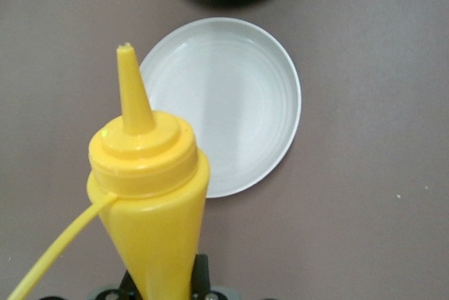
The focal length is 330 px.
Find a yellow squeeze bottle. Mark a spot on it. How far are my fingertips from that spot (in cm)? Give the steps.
Where the fingertips would meet: pixel (171, 274), depth ≈ 16.4 cm
Yellow squeeze bottle: pixel (146, 159), depth ≈ 10.0 cm
Ahead = object depth - fingertip depth = 10.0 - 16.4 = -6.4 cm
Right of the fingertips ≈ -0.3 cm
Down from the fingertips ≈ -5.8 cm
Straight-line distance = √(ahead² + right² + down²) = √((-6.4)² + (-0.3)² + (-5.8)²) = 8.6 cm
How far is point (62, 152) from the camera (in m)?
0.448
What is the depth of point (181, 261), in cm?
12.1
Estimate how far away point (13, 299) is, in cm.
9.3
